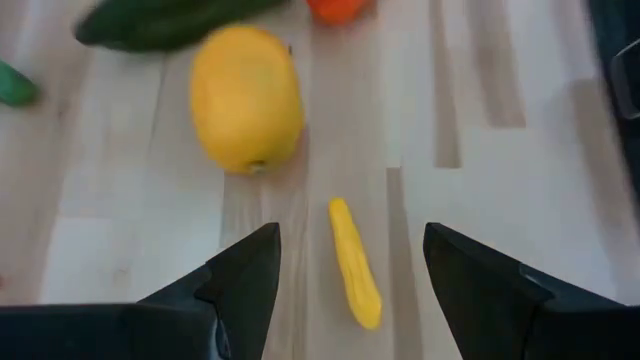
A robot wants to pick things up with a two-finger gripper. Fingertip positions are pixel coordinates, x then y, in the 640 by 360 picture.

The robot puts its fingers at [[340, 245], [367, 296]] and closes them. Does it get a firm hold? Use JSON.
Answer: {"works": false, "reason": "too_narrow"}

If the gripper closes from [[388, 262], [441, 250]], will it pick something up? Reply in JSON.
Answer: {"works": false, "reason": "misses"}

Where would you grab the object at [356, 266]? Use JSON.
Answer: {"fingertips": [[316, 269], [383, 249]]}

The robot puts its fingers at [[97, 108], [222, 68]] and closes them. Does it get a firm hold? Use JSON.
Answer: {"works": false, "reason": "finger_hits_object"}

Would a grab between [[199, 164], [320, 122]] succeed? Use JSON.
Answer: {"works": true}

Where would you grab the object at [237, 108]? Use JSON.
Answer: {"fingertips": [[182, 129], [321, 97]]}

